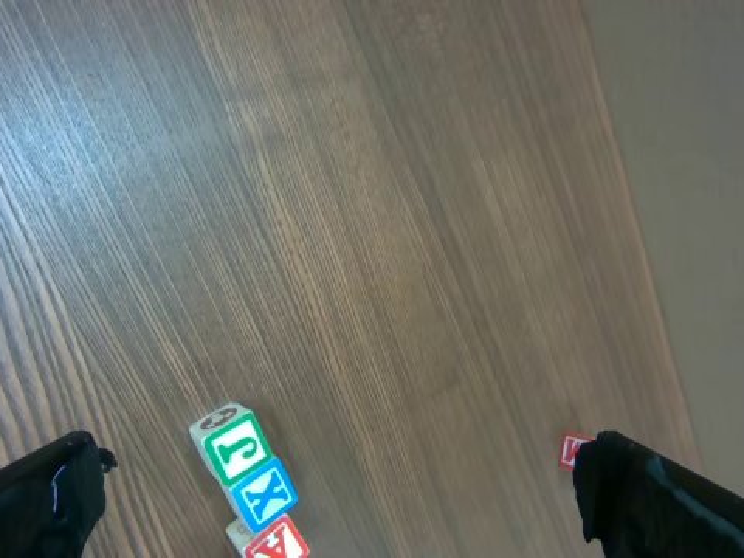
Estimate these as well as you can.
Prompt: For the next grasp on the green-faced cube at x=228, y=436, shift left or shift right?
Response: Left, as far as I can tell.

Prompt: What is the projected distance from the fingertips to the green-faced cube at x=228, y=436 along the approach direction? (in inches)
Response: About 4.9 in.

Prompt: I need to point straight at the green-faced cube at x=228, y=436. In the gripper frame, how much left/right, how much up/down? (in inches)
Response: It's 2.4 in left and 4.4 in down.

